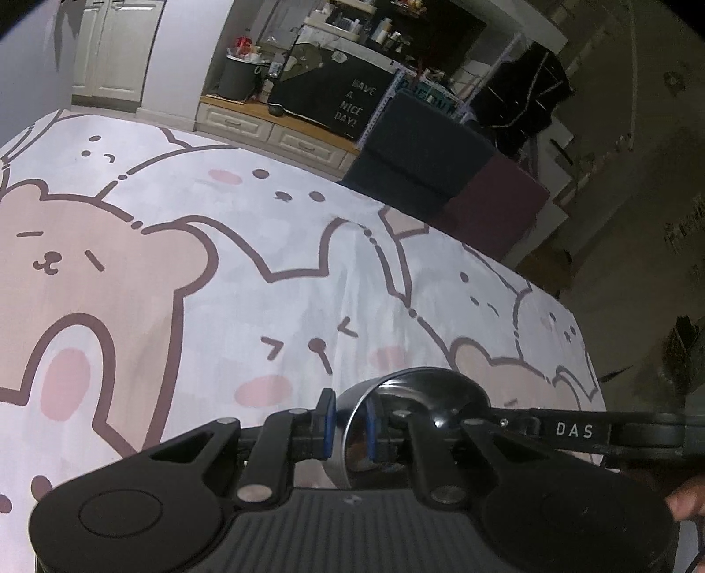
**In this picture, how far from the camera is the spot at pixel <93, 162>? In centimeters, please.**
29.6 centimeters

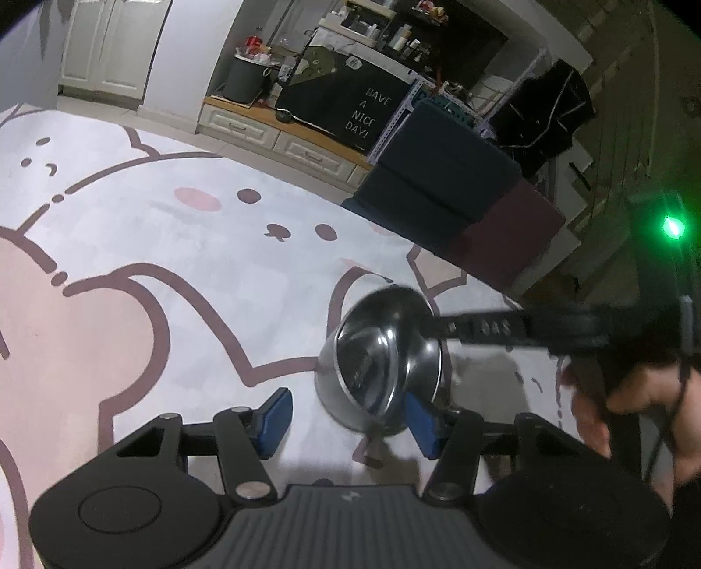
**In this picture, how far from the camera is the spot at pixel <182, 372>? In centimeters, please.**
18.5 centimeters

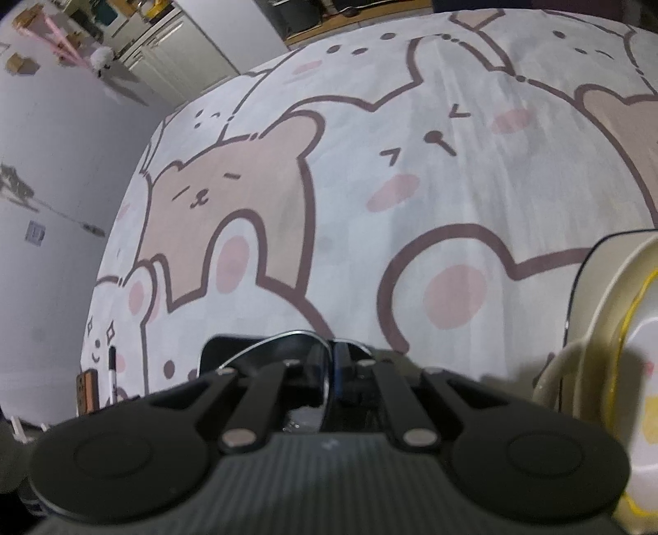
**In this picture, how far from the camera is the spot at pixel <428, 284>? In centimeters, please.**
21.3 centimeters

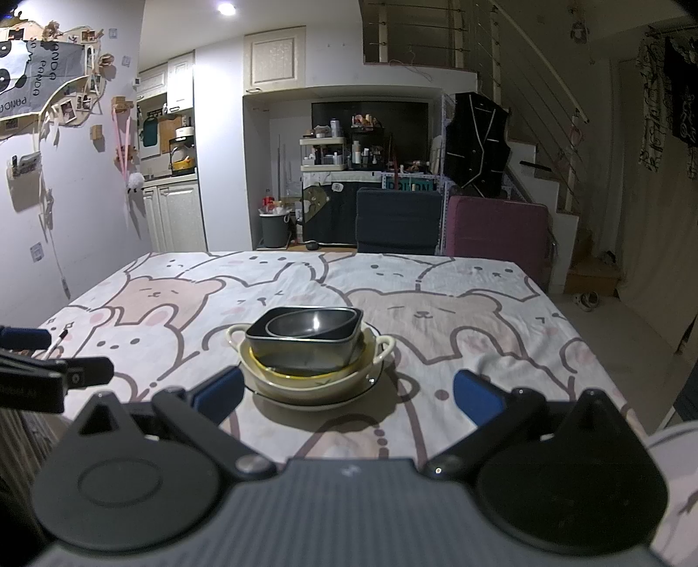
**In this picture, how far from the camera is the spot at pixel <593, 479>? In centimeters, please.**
4.2 centimeters

